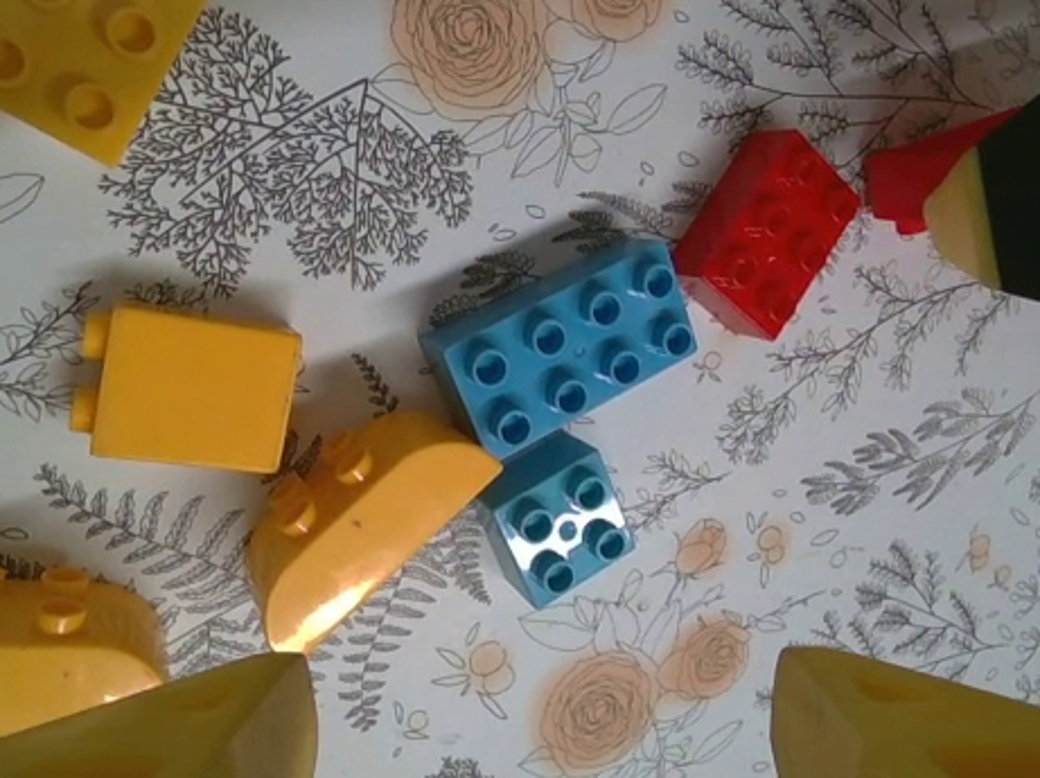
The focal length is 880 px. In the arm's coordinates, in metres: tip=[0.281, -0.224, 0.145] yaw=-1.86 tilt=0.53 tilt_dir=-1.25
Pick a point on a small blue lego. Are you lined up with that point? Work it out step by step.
Small blue lego: pixel (558, 519)
Going straight down, the gripper lands at: (308, 436)
Offset right in the image ≈ 0.058 m
Offset up in the image ≈ -0.026 m
Image right, in the arm's axes = (cos(yaw), sin(yaw)) = (cos(-1.86), sin(-1.86)) = (-0.285, -0.958)
Image up, in the arm's axes = (-sin(yaw), cos(yaw)) = (0.958, -0.285)
Move = offset right * image right + offset up * image up = 0.058 * (-0.285, -0.958) + (-0.026) * (0.958, -0.285) = (-0.041, -0.048) m
Goal = tip + move = (0.281, -0.224) + (-0.041, -0.048) = (0.240, -0.272) m
Length of the move = sqrt((-0.041)^2 + (-0.048)^2) = 0.063 m
Lined up (within 0.02 m)? 0.063 >= 0.02, so no
